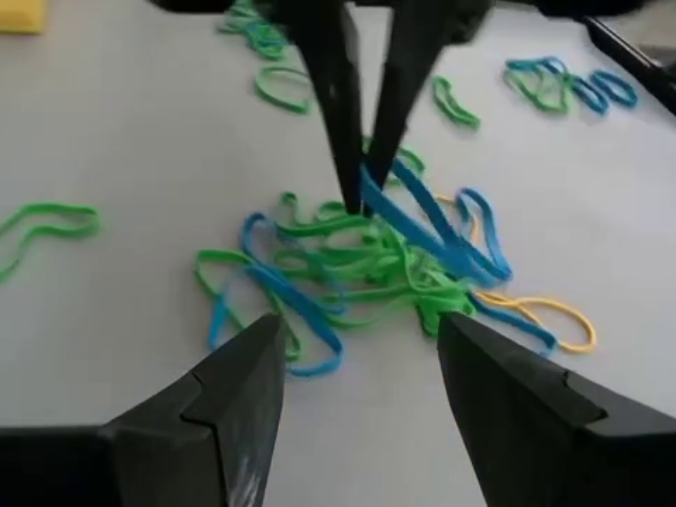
Which is nearer in depth, pixel 402,80 or pixel 14,86? Tell me briefly. Pixel 402,80 sits closer.
What's the distance to pixel 31,31 from the camera position in centimetres? Roughly is fine. Tell me briefly. It's 36cm away.
Depth estimate for pixel 289,133, please. [centimetres] Roughly is fine. Tell me briefly. The camera is 34cm from pixel 289,133.
For this image, determine the depth of pixel 254,116. [centimetres] Roughly is fine. Tell me briefly. It's roughly 34cm from the lens.
Give me the depth of pixel 486,155. [centimetres] Roughly is fine. Tell me briefly. Somewhere near 36cm.
What's the camera's distance to pixel 487,86 in centimetres? Roughly is fine. Tell me briefly. 45cm from the camera.
Could you work out the distance between pixel 402,80 and pixel 31,31 in centimetres? Roughly is fine. Tell me briefly. Estimated: 37cm.
